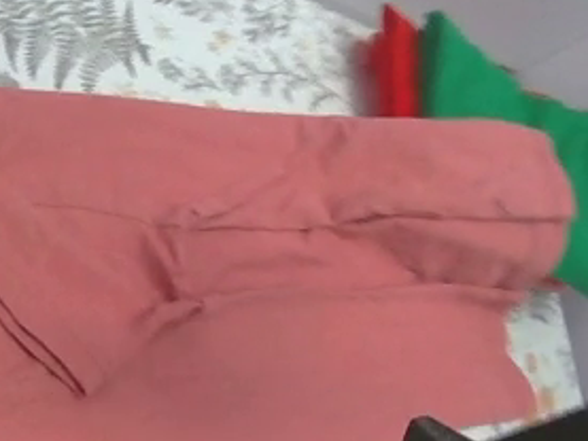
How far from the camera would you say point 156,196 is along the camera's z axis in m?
0.521

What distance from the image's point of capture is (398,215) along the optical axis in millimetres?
656

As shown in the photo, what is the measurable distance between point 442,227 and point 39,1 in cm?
34.3

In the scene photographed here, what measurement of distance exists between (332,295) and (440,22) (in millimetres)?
260

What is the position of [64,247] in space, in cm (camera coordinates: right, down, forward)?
(-12.7, 1.4, 45.2)

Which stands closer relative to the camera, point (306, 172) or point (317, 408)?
point (317, 408)

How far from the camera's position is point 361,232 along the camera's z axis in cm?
65.9

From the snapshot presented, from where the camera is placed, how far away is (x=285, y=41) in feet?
2.301

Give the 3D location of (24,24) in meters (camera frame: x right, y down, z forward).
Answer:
(-0.163, -0.118, 0.503)

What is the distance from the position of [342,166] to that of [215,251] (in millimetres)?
150

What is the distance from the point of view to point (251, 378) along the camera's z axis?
52.3 centimetres

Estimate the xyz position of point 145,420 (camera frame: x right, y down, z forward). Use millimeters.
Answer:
(-82, 112, 451)

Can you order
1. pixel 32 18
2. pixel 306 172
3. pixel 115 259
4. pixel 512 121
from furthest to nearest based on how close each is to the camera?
pixel 512 121 → pixel 306 172 → pixel 32 18 → pixel 115 259

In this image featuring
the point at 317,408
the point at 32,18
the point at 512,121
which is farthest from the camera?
the point at 512,121

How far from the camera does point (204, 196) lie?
0.552 metres

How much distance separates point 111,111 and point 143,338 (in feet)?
0.477

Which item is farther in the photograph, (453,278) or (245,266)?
(453,278)

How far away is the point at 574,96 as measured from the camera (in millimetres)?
965

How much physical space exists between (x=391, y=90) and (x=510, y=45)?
29.7 cm

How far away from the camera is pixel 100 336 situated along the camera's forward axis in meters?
0.446

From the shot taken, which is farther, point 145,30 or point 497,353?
point 497,353

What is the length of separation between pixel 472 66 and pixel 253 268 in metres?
0.296

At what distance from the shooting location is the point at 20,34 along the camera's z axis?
0.498 m
